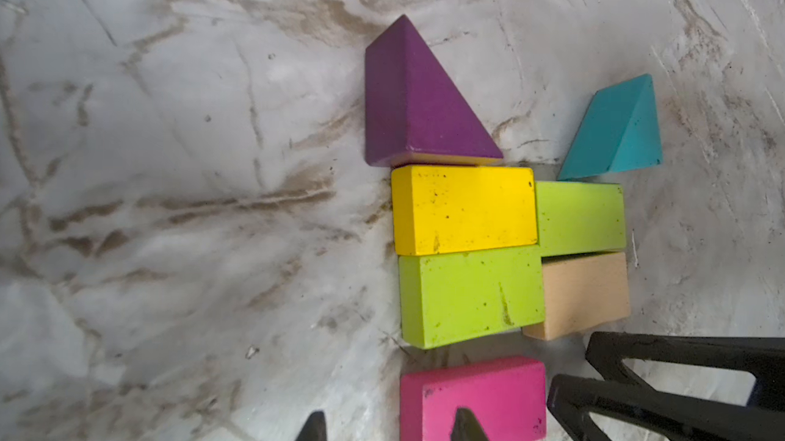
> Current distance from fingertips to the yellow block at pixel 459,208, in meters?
about 0.077 meters
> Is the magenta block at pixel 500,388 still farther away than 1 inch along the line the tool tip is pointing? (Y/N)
Y
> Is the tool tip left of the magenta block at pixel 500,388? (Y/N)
Y
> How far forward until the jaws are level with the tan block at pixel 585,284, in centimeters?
about 8.5 centimeters
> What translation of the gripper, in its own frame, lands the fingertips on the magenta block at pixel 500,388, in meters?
right: 0.041 meters, down: 0.041 meters and forward: 0.045 meters
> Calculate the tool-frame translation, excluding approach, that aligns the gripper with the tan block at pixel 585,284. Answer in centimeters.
right: 8.7 centimeters and down: 2.7 centimeters
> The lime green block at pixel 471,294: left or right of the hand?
right
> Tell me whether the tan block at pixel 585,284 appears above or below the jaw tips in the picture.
above
